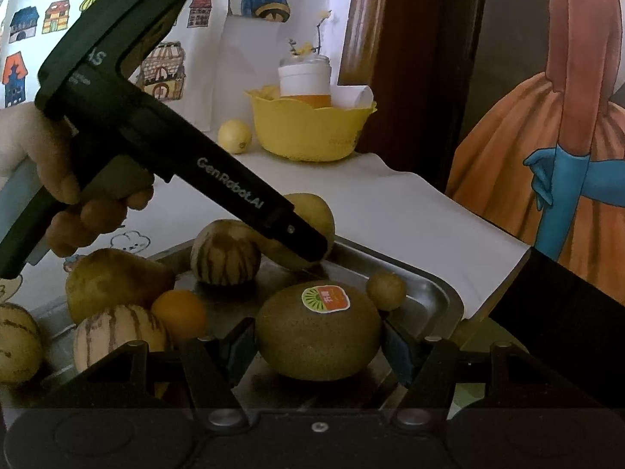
To put the yellow bowl at (293,130) at the sticker at (327,299), which way in the frame must it move? Answer with up or down.
Answer: down
As the image shows it, is the sticker at (327,299) left or right of the metal tray at (432,308)?
Answer: left
Along the camera's depth axis, is the yellow bowl at (293,130) farther or closer than the metal tray at (432,308)?
Answer: farther
Does the sticker at (327,299) span more than 2 inches in width? (Y/N)
Answer: N
Which way must the metal tray at (432,308) move to reach the yellow bowl at (293,130), left or right?
Answer: left
